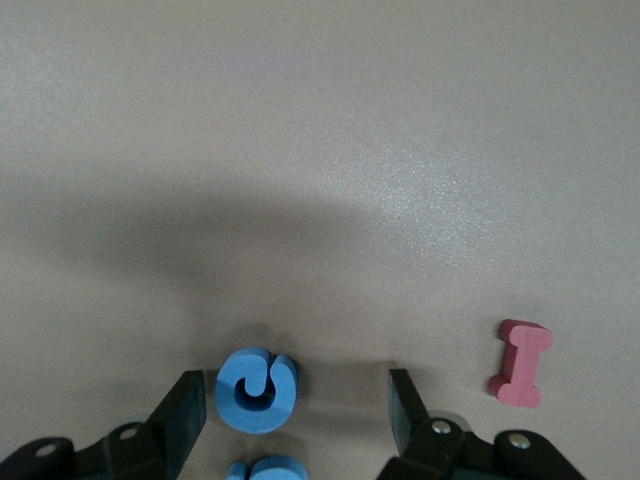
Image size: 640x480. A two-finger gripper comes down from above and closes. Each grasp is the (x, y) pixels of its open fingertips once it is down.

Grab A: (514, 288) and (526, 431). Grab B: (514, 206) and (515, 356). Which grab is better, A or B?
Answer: A

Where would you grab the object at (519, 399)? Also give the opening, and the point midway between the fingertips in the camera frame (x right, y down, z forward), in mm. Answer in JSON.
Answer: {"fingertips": [[470, 417], [563, 303]], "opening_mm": 58, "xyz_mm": [77, 48, 152]}

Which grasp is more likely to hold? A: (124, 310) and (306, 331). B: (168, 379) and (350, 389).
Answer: B

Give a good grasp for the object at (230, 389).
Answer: [[193, 363], [322, 404]]

